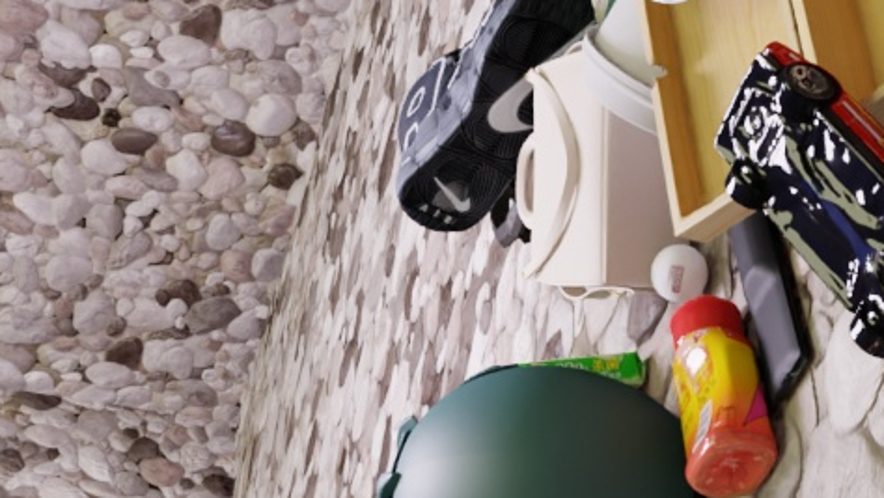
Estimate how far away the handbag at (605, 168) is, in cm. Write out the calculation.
Opposite edges: (576, 45), (615, 291)
Real size parallel to the image plane ≈ 19.0 cm
Size in the image = √((615 − 576)² + (291 − 45)²) = 249 px
Focal length ≈ 1710 px
Distance = focal length × real size ÷ size in the image = 1710 × 19.0 ÷ 249 = 130.5 cm
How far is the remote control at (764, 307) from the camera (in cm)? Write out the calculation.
Opposite edges: (747, 218), (794, 388)
Real size parallel to the image plane ≈ 11.1 cm
Size in the image = √((794 − 747)² + (388 − 218)²) = 176 px
Distance = focal length × real size ÷ size in the image = 1710 × 11.1 ÷ 176 = 107.8 cm
